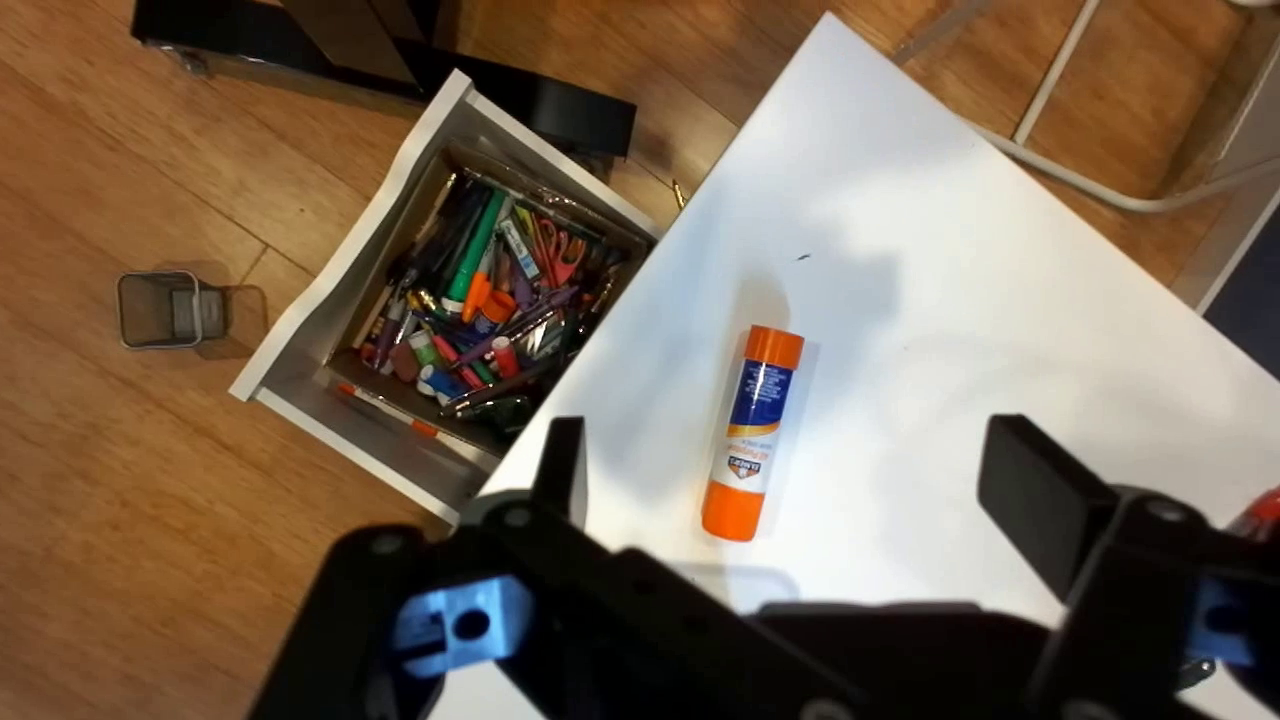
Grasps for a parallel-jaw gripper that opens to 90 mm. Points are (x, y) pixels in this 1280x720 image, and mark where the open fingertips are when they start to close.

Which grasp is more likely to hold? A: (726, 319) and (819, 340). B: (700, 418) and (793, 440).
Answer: B

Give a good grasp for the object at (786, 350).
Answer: [[701, 420], [792, 440]]

